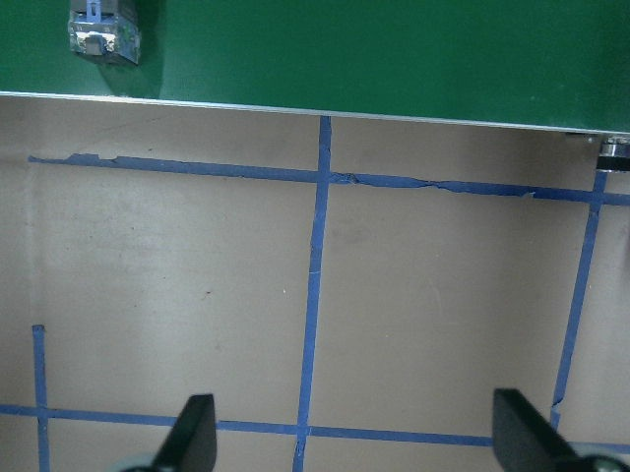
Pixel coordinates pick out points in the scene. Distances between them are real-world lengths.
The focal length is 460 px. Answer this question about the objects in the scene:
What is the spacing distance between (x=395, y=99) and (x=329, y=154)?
0.308 feet

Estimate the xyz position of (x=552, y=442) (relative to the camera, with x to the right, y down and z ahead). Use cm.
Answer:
(5.7, 5.1, 11.1)

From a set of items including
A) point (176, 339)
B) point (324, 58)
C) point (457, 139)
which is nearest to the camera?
point (324, 58)

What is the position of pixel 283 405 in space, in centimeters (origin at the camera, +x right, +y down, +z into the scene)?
(-3.1, 16.0, 43.2)

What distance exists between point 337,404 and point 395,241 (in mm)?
165

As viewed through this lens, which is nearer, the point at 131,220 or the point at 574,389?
the point at 131,220

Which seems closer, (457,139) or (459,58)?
(459,58)

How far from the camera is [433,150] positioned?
0.388 meters

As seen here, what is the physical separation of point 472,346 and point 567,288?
0.099m

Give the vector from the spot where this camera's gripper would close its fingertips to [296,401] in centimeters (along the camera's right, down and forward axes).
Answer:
(-3.1, 9.9, 27.1)

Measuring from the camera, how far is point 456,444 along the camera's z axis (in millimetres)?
440

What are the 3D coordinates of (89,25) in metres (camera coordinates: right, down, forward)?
(-0.142, -0.132, 0.284)

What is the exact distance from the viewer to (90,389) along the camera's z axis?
42.8 cm

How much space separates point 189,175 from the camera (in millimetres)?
391

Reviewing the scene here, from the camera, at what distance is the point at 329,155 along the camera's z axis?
38.9 centimetres

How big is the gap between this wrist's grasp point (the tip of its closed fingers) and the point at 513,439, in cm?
5.4

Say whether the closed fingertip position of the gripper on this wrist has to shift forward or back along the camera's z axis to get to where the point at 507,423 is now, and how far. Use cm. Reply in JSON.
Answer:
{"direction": "back", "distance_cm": 2.7}

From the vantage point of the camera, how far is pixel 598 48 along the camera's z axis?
306mm

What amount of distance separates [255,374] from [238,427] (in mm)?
57

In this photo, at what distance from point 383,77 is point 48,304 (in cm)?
34.9

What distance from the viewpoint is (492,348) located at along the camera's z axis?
1.386 ft

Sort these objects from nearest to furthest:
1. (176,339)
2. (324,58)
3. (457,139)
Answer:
(324,58) → (457,139) → (176,339)

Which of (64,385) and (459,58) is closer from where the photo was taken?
(459,58)

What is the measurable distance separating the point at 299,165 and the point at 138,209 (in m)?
0.145

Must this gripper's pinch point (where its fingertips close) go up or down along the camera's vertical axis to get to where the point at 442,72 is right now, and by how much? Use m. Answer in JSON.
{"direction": "up", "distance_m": 0.167}

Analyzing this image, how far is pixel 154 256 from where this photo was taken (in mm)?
404

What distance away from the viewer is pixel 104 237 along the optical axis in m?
0.401
